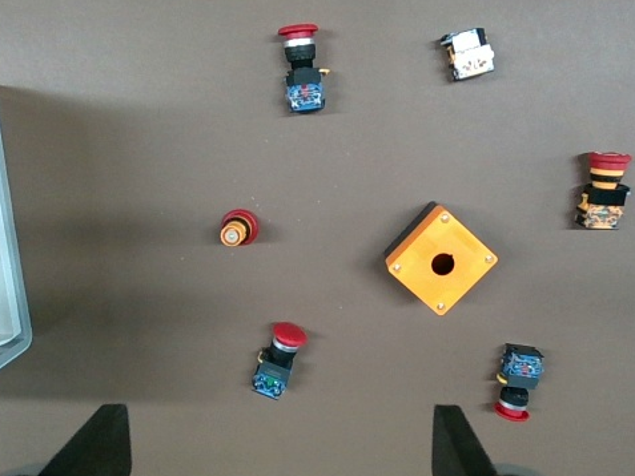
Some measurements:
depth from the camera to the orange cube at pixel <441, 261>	0.496 meters
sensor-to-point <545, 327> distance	0.556 meters
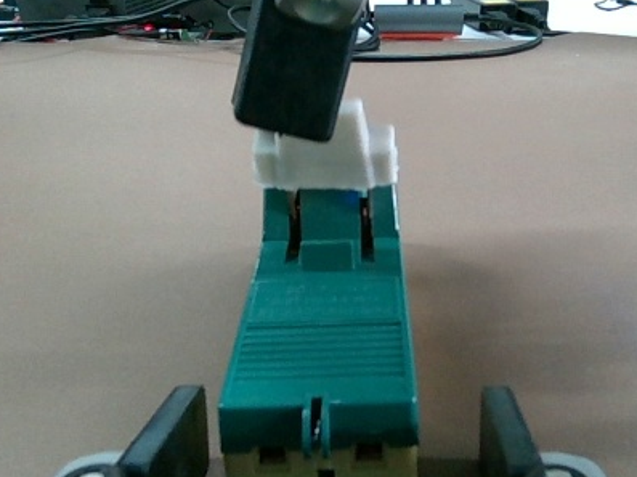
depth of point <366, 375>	0.143 meters
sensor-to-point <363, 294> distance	0.169 meters
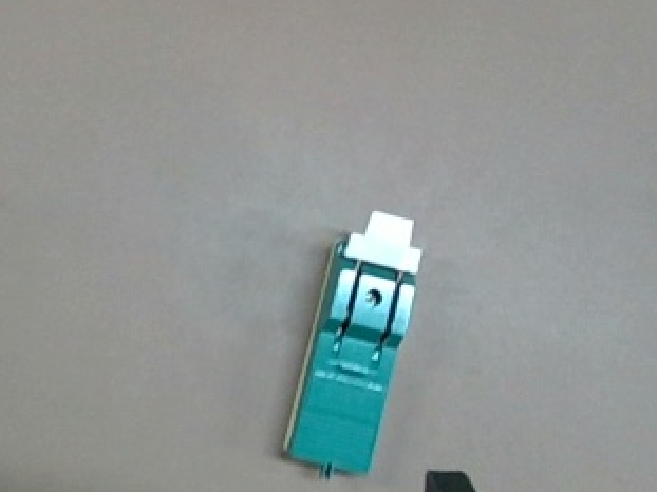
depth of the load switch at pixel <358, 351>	0.438 meters
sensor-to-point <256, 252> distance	0.467 meters
